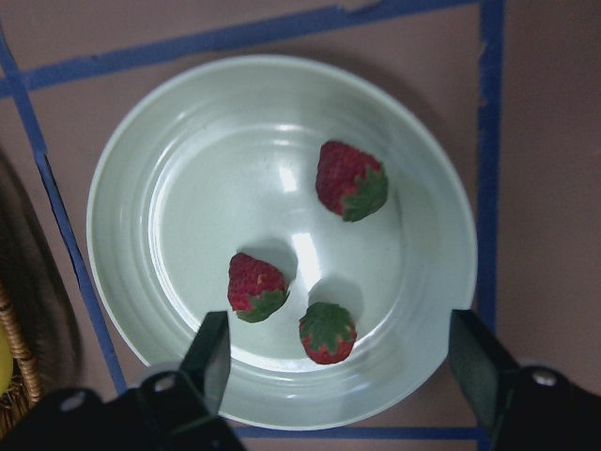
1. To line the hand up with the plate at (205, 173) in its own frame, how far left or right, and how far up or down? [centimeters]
The gripper should go 7.1 centimeters left and 4.8 centimeters up.
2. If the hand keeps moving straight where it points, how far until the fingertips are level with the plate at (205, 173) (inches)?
About 3.8 inches.
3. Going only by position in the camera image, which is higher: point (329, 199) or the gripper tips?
Point (329, 199) is higher in the camera image.
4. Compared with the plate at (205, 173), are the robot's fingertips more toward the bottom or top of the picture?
The robot's fingertips are nearer the bottom of the picture than the plate at (205, 173).
